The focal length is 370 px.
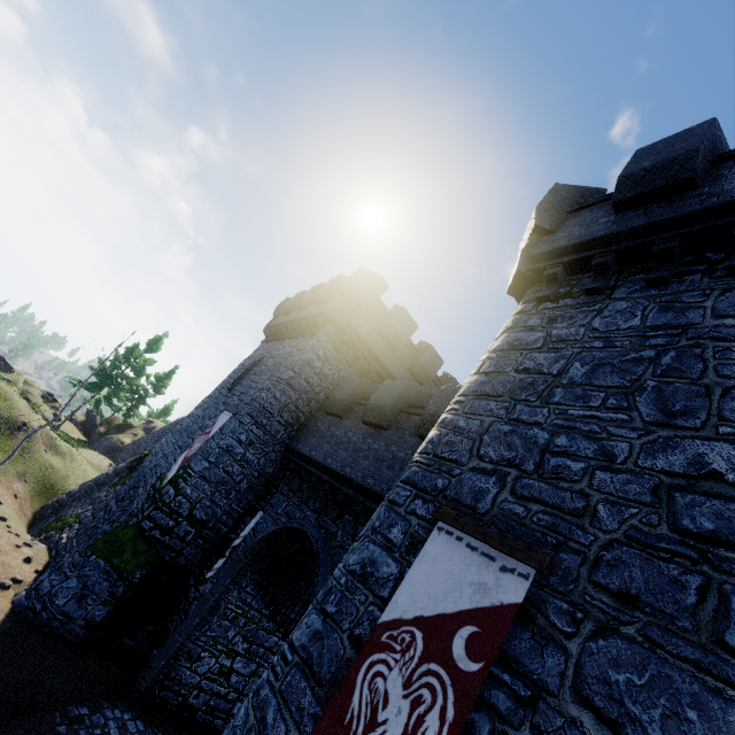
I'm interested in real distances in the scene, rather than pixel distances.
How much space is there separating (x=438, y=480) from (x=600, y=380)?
2.88 metres

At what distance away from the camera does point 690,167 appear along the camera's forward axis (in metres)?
6.61

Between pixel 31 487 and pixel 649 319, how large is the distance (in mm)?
27005

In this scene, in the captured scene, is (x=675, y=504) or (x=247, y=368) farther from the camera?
(x=247, y=368)

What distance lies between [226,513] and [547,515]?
1355 cm

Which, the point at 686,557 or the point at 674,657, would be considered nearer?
the point at 674,657

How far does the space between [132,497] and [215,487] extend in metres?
4.81

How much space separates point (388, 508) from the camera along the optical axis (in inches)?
244

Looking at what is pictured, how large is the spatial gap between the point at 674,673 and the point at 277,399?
14.4m

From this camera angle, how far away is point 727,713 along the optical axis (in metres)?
2.63

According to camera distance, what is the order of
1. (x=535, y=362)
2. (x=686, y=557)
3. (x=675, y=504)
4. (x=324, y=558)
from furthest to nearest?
(x=324, y=558), (x=535, y=362), (x=675, y=504), (x=686, y=557)

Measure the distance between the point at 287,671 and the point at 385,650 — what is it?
1.72 metres

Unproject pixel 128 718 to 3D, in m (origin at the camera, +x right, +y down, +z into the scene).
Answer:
(-6.62, 9.70, 10.16)

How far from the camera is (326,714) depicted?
14.0 ft

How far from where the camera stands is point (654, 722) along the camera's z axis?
9.21 ft

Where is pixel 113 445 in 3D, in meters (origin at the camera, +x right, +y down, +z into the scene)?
(-25.74, 7.84, 37.19)

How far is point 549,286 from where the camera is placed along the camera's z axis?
26.1 ft

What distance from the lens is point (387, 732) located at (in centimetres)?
377

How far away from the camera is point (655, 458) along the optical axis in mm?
4188

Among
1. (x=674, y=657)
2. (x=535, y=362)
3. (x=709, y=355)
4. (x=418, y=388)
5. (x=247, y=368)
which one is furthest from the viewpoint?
(x=247, y=368)

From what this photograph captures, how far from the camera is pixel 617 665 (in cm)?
316

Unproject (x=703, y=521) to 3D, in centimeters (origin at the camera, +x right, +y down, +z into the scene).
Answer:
(321, 147, 351)
